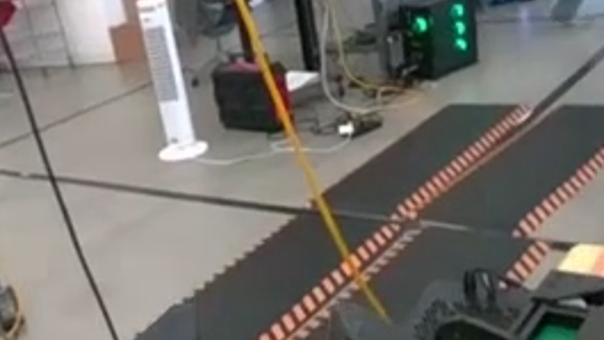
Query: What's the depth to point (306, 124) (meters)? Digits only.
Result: 4.246
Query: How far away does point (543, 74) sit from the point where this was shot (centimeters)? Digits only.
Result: 443.6
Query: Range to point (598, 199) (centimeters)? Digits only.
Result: 288.0
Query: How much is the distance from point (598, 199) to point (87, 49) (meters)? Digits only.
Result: 4.849
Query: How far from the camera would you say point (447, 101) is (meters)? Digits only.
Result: 4.251
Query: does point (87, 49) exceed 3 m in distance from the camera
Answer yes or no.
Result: Yes
